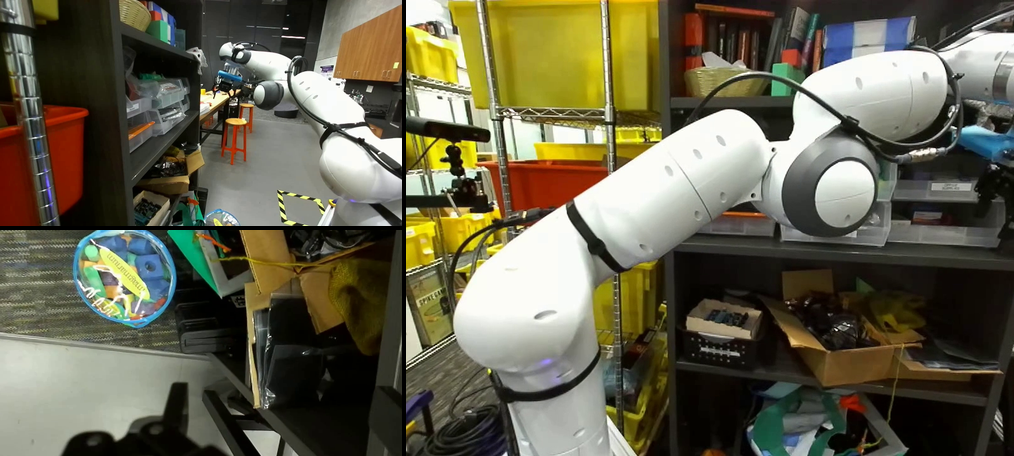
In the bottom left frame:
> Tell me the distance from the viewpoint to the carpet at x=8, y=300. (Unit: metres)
1.373 metres
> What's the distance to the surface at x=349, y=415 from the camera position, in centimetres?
55.5 centimetres
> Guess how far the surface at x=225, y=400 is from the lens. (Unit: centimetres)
145.0 centimetres
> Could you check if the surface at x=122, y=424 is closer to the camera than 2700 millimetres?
yes
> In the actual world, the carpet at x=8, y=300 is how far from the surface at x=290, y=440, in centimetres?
127.4 centimetres
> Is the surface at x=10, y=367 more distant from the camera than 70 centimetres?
yes
